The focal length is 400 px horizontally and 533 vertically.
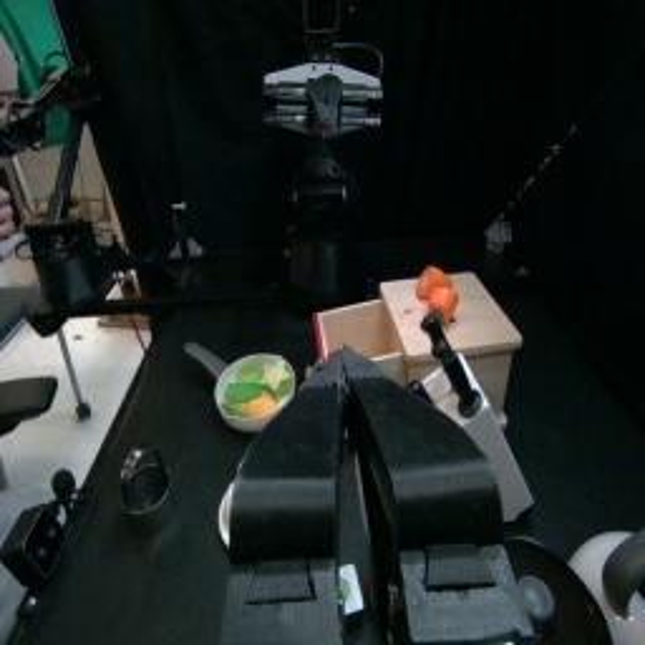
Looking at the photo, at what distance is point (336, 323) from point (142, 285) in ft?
2.022

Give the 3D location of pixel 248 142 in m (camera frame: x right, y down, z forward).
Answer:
(-0.188, -0.329, 0.972)

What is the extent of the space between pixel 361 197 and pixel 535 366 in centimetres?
54.9

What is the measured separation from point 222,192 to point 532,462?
2.707 ft

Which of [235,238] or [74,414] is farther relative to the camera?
[74,414]

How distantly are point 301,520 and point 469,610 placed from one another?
0.103 ft

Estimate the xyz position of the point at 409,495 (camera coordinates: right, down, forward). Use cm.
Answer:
(1.6, 2.5, 7.6)

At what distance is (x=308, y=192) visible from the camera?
0.772m

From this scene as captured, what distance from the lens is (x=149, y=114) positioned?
3.100ft

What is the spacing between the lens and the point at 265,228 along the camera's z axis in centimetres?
105.4

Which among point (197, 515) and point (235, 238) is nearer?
point (197, 515)

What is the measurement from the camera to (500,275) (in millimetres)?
943

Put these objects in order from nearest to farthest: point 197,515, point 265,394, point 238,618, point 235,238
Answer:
point 238,618 < point 197,515 < point 265,394 < point 235,238

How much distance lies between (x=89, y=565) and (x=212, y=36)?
82.0 cm

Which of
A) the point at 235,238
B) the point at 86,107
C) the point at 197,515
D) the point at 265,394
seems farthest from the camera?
the point at 235,238

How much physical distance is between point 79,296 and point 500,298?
0.920 meters

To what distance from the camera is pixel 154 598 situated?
410 mm

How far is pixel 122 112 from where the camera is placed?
0.945m

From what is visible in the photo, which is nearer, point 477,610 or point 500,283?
point 477,610

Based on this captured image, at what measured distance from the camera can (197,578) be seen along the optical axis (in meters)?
0.426

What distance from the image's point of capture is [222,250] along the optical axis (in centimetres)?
107.0

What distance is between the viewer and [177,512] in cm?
48.6

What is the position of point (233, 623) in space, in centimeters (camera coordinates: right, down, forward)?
(-1.5, 3.8, 6.5)
